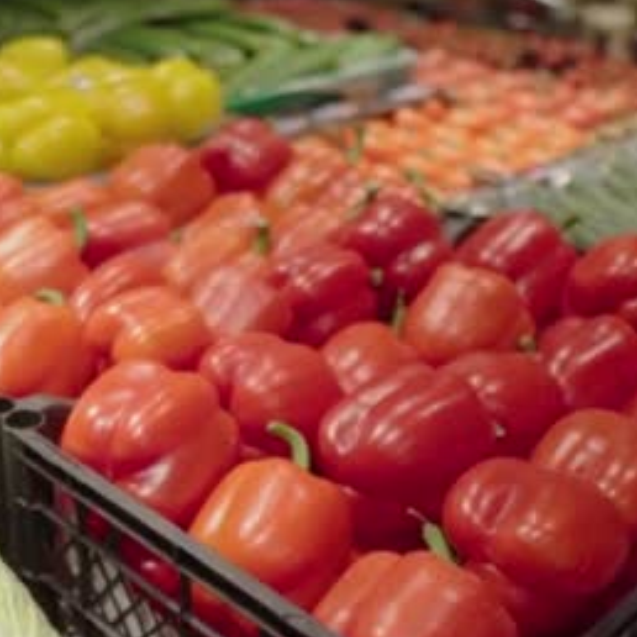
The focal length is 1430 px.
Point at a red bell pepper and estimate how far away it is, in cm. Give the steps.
Position in the image: (275, 532)
Opposite edges: (228, 630), (307, 445)
Apparent span = sqrt((307 - 228)^2 + (630 - 445)^2) = 201 px
Actual span: about 10.7 cm
Depth = focal length * actual span / apparent span = 1430 * 10.7 / 201 = 76.1 cm
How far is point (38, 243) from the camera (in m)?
1.035
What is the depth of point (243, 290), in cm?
94.5
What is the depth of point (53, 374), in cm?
90.6
